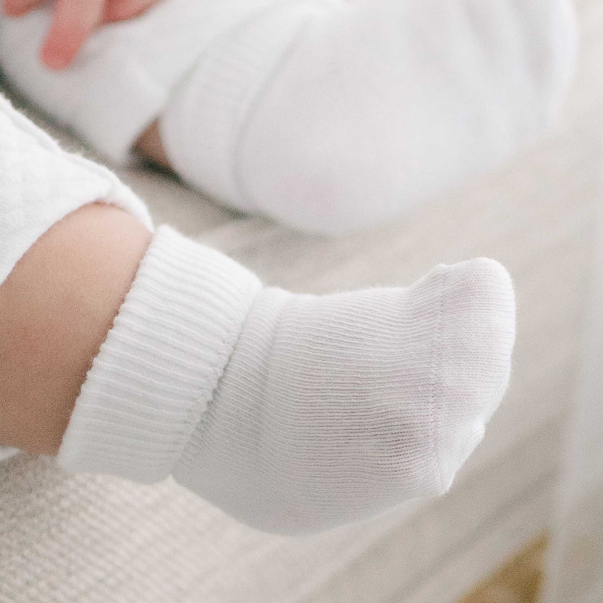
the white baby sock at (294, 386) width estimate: 5.3 cm
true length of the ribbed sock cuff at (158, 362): 5.5 cm
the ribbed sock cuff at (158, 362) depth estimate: 22.5 cm
